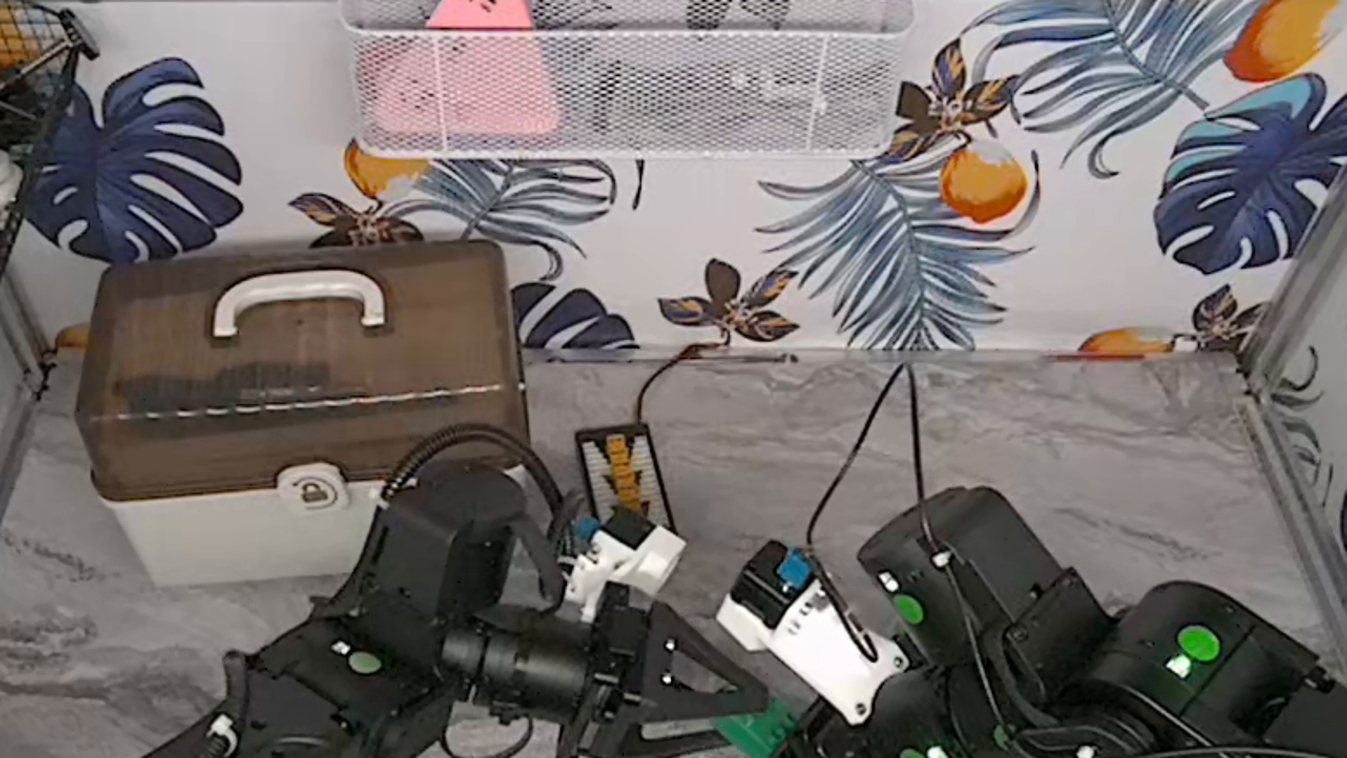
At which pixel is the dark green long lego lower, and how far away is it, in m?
(760, 734), 0.694 m
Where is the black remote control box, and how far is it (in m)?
(623, 469), 1.125 m
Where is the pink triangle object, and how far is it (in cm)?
(477, 56), 93.4 cm
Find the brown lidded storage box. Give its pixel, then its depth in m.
(257, 408), 0.901 m
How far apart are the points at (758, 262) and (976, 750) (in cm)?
69.3
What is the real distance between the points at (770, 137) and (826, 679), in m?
0.457
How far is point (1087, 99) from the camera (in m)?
1.055
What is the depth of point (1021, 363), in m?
1.248
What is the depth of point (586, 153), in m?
1.118
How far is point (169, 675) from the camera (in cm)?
101.8
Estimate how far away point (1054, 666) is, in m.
0.533
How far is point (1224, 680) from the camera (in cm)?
48.5
